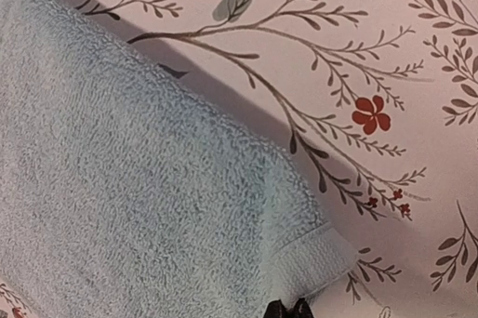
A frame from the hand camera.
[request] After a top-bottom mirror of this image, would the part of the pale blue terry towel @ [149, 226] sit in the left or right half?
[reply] left
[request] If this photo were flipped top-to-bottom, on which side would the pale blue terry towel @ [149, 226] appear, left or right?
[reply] left
